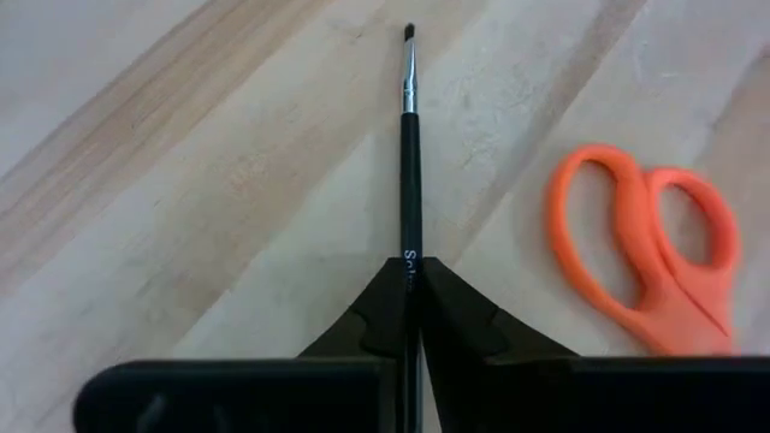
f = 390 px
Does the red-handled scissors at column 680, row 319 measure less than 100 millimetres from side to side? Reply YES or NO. YES
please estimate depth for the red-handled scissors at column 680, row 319 about 11.6 centimetres
